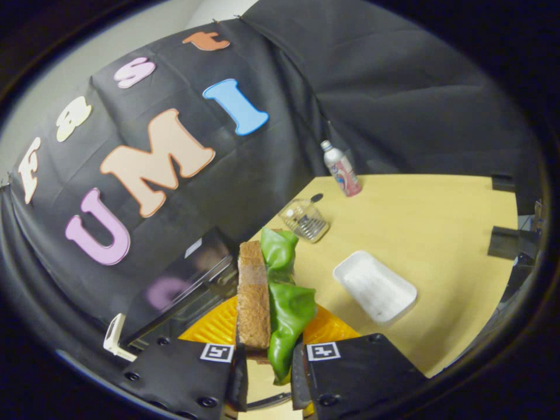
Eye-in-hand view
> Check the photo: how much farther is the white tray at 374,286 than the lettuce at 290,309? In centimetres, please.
17.7 centimetres
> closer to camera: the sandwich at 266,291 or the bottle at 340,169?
The sandwich
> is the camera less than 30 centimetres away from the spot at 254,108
Nope
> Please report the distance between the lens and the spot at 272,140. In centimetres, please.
74.4 centimetres
